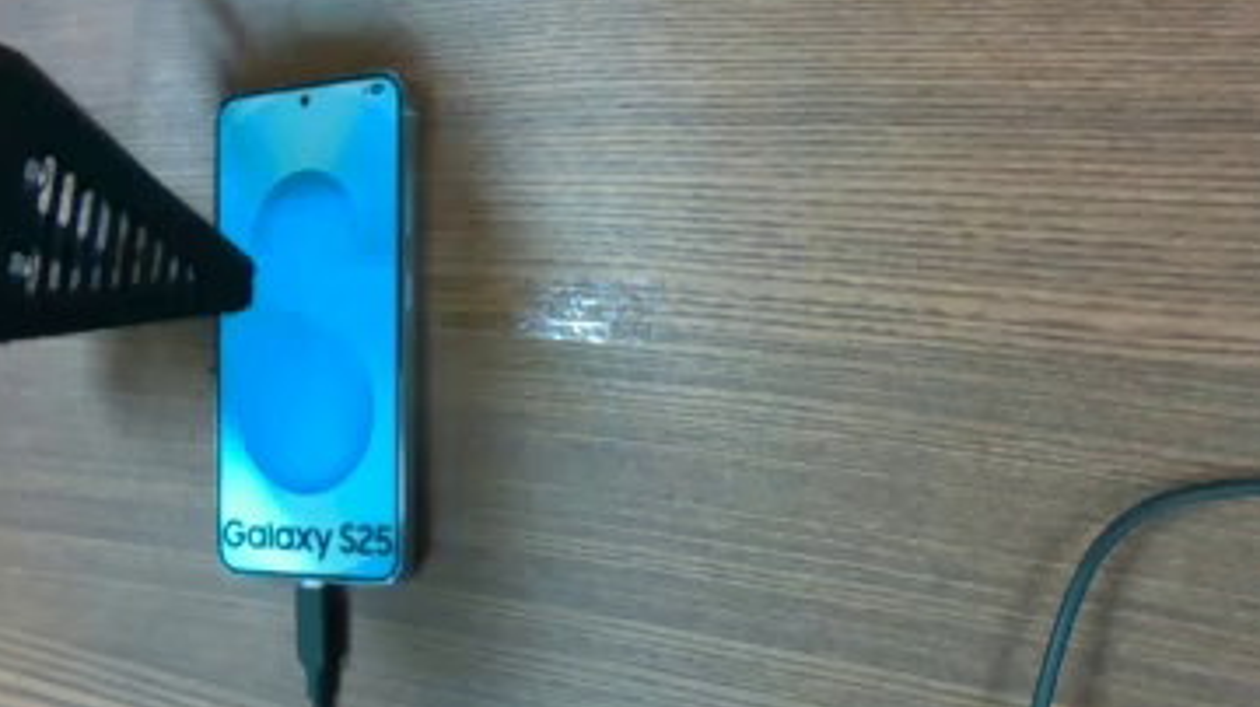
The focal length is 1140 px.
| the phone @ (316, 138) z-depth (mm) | 327 |
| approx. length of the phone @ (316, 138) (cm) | 14 |
